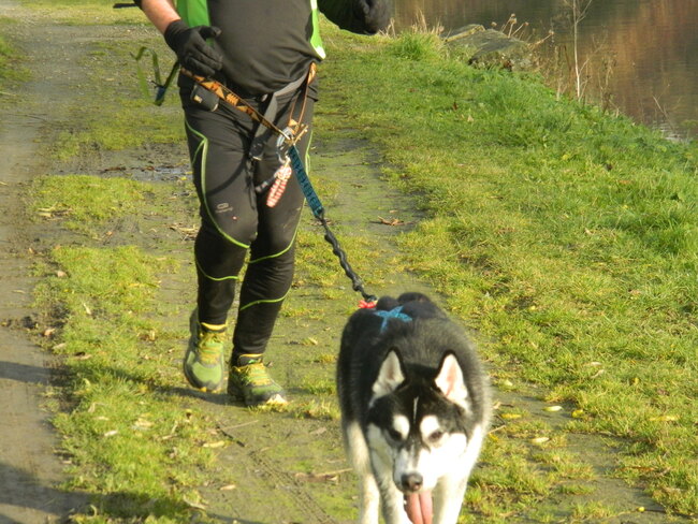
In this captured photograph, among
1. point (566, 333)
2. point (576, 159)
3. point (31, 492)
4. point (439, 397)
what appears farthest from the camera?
point (576, 159)

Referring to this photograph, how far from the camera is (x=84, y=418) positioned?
31.0ft

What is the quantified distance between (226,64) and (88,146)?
43.0 feet

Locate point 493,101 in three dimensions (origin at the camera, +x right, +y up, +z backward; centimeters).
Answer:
(186, 207, -2498)

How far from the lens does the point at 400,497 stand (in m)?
7.06

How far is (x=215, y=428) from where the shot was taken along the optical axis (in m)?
9.55

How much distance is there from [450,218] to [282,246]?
684 centimetres

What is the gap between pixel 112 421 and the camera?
939cm

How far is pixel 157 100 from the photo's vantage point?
984 cm

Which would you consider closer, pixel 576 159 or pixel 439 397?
pixel 439 397

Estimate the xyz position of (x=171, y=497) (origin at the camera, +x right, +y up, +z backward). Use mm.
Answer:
(-744, -986, -8117)

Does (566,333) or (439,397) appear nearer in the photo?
(439,397)

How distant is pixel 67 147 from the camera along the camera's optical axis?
845 inches

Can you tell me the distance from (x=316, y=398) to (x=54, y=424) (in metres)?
1.53

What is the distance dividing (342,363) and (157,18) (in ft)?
6.20

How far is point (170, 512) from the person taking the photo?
7883 millimetres

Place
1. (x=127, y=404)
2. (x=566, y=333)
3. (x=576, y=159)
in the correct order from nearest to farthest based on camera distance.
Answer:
1. (x=127, y=404)
2. (x=566, y=333)
3. (x=576, y=159)

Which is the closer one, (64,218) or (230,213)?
(230,213)

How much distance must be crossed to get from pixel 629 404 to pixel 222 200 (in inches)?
102

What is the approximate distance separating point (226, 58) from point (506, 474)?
2275mm

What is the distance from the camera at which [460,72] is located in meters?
30.0

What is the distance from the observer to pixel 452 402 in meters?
6.89

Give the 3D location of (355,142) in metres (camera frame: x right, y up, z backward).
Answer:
(0.08, 1.38, -22.39)
